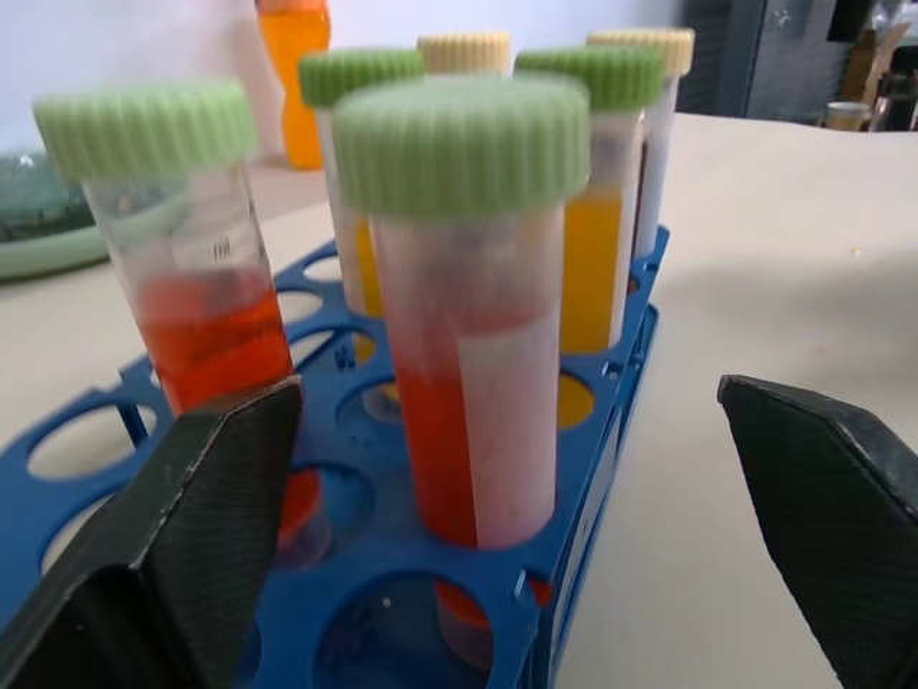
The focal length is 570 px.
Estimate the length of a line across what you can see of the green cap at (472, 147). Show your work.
True size ≈ 3.4 cm
Opposite edges: (334, 147), (588, 147)
Size in pixels = 588 - 334 = 254 px
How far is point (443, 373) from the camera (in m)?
0.087
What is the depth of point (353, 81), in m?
0.140
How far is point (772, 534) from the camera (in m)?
0.083
